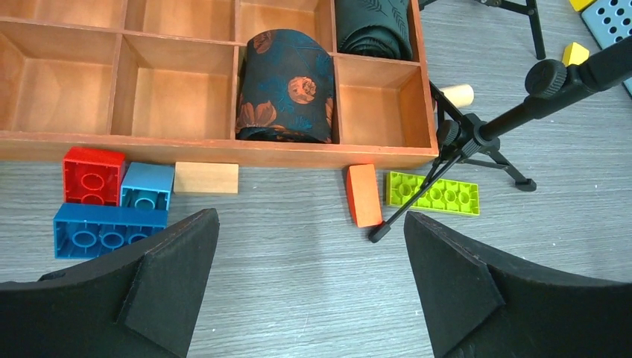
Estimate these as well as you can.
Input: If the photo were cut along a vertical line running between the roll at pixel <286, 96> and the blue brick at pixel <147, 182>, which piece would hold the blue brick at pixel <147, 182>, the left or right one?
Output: left
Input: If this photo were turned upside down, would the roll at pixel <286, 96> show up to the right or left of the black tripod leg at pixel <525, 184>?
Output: right
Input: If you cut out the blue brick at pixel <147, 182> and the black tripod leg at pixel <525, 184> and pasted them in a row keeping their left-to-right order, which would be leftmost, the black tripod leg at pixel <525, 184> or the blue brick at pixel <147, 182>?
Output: the blue brick
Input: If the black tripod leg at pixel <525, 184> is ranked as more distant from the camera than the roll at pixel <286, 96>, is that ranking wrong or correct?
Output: correct
